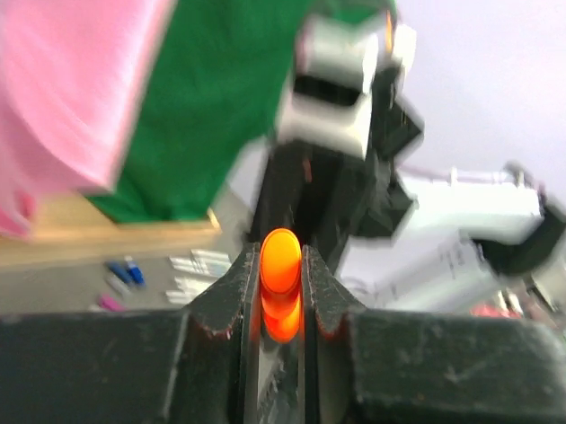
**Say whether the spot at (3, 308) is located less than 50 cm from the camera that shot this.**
yes

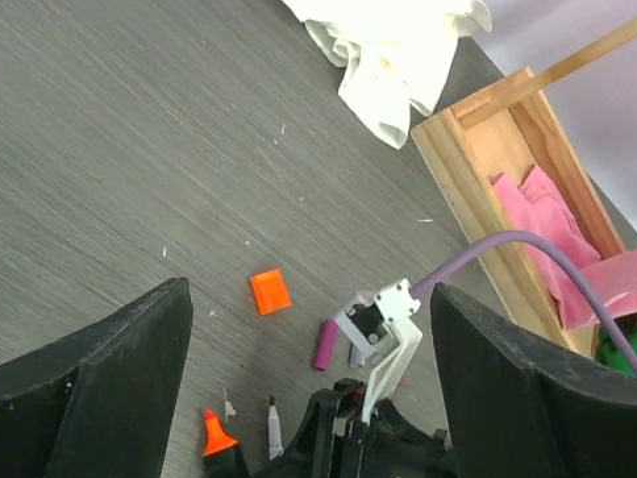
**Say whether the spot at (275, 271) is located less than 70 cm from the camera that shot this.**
yes

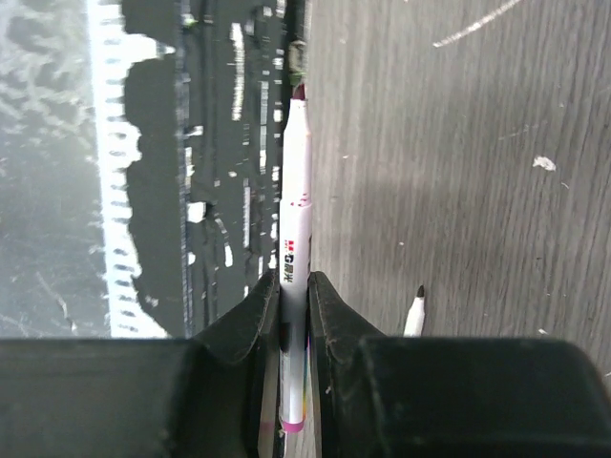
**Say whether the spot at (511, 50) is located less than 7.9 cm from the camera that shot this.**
no

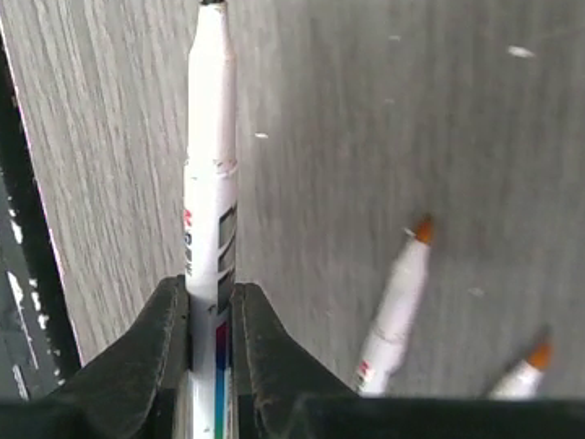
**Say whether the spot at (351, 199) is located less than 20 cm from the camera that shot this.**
yes

